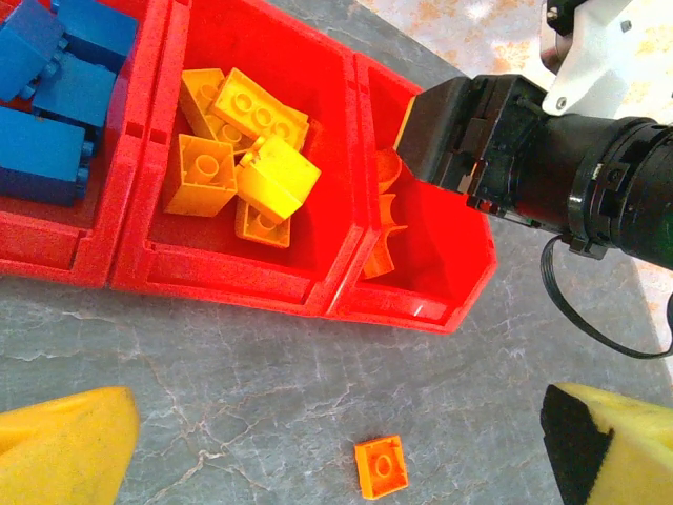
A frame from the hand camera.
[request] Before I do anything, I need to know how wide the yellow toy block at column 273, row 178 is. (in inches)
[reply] Roughly 1.7 in.
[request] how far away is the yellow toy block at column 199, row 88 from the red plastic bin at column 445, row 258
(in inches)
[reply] Roughly 8.5 in.
